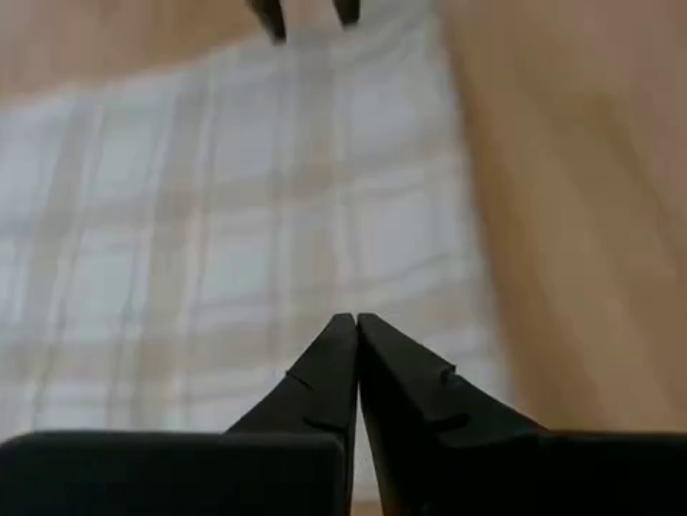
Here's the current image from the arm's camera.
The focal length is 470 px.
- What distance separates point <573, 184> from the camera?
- 8.2 inches
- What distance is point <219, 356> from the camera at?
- 8.0 inches
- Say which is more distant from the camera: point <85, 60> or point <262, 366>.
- point <85, 60>
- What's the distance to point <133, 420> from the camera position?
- 7.8 inches
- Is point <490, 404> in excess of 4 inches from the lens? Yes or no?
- no
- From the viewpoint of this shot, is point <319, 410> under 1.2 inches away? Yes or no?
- no
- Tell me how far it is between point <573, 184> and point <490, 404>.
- 6.7 inches
